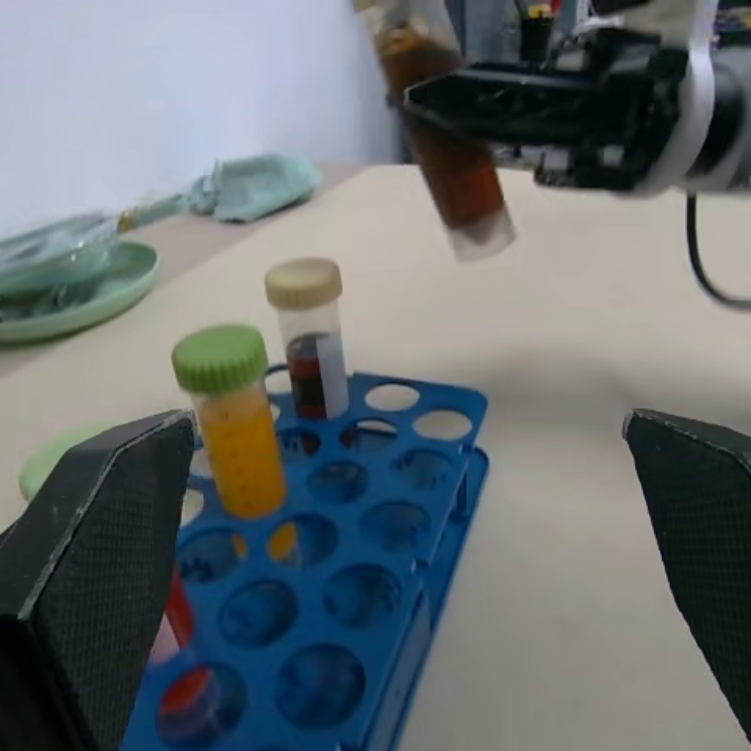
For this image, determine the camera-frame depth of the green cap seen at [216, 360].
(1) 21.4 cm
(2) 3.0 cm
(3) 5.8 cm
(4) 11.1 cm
(1) 21.4 cm
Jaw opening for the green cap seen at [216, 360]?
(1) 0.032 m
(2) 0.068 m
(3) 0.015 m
(1) 0.032 m
